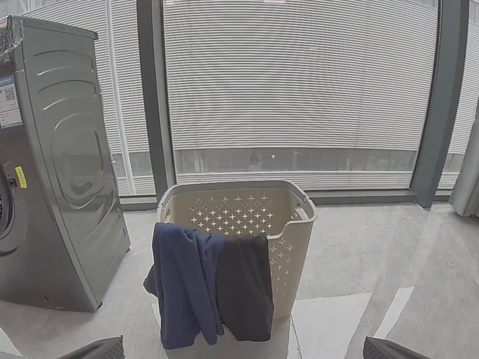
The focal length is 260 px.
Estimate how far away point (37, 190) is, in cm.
52.2
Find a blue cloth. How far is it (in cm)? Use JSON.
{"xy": [181, 278], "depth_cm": 55.9}
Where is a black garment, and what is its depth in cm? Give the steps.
Position in the image: (244, 288)
Endpoints: (216, 290), (271, 287)
Size in the image = √((271 − 216)² + (290 − 287)²) = 55 px
Physical size ≈ 13.2 cm
Depth = focal length × physical size ÷ size in the image = 260 × 13.2 ÷ 55 = 62.4 cm
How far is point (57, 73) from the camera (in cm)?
53.4
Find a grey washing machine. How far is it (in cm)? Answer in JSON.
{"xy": [38, 123], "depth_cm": 48.6}
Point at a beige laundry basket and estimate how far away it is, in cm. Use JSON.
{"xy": [274, 208], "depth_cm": 81.5}
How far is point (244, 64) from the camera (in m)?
1.125
